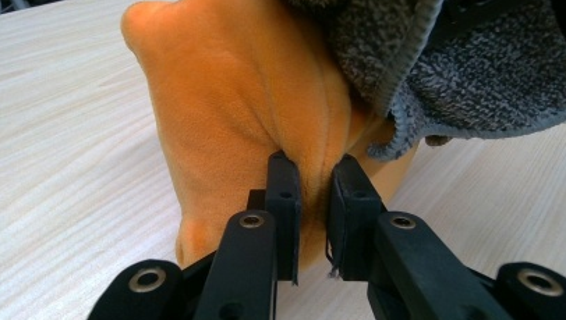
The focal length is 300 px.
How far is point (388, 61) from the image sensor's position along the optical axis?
95 millimetres

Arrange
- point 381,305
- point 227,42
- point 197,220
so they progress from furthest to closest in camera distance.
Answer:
point 197,220 → point 227,42 → point 381,305

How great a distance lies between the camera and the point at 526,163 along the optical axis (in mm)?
219

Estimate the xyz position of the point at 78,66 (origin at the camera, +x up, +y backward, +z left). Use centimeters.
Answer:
(8.1, -25.9, 17.6)

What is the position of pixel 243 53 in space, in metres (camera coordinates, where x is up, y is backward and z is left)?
(0.038, -0.107, 0.014)

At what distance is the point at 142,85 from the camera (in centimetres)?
24.8

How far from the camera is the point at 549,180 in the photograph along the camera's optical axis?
0.210 metres

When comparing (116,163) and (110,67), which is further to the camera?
(110,67)

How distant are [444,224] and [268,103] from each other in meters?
0.145

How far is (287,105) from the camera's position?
93 mm

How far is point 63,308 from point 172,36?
135mm

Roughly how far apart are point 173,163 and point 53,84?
19.6cm

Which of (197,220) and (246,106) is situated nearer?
(246,106)

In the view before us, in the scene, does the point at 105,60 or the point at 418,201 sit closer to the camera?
the point at 418,201

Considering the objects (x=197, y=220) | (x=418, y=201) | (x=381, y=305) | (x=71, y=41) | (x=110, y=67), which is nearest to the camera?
(x=381, y=305)

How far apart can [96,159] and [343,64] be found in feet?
0.584

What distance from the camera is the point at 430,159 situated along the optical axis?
21.6cm

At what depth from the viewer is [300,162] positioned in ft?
0.316

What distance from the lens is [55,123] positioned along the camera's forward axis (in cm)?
21.5

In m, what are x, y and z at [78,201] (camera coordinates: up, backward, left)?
(-0.024, -0.177, 0.120)

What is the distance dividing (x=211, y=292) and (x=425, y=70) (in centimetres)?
9.4

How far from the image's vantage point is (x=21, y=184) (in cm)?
18.1

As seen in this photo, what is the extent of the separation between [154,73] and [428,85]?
0.318 feet
